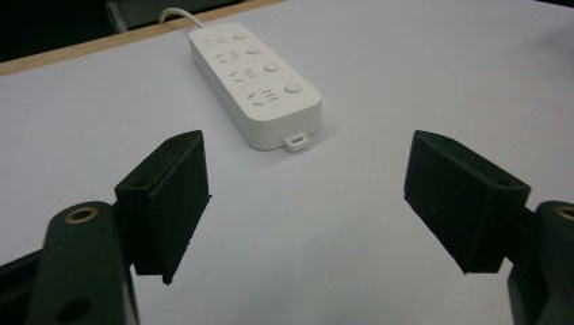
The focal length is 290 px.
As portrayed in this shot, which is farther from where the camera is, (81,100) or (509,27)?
(509,27)

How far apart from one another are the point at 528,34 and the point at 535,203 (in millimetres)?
334

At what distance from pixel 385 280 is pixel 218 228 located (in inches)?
4.15

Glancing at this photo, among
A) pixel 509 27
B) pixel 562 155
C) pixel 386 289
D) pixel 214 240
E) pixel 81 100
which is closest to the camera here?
pixel 386 289

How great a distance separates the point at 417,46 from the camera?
0.38 metres

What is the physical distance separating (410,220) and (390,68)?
214 mm

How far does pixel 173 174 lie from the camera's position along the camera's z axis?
0.270 feet

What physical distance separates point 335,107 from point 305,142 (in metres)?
0.07

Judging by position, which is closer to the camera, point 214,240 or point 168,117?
point 214,240

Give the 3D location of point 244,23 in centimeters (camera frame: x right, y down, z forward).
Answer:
(-6.3, -21.1, 44.5)

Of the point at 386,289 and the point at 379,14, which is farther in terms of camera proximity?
the point at 379,14

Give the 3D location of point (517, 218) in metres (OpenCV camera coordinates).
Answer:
(0.059, 0.014, 0.074)

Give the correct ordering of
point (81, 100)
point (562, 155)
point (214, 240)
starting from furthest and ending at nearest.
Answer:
1. point (81, 100)
2. point (562, 155)
3. point (214, 240)

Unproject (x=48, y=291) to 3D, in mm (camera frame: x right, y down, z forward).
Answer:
(-41, 22, 50)

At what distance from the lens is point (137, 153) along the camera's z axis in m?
0.24

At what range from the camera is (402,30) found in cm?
42.1

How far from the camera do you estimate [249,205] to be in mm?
204

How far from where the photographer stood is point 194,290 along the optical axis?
161mm

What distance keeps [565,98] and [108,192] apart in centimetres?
42.6

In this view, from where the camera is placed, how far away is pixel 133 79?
1.093ft

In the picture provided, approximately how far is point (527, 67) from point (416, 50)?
12.4cm

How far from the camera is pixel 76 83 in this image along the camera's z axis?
1.083 feet

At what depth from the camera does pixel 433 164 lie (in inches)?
3.63
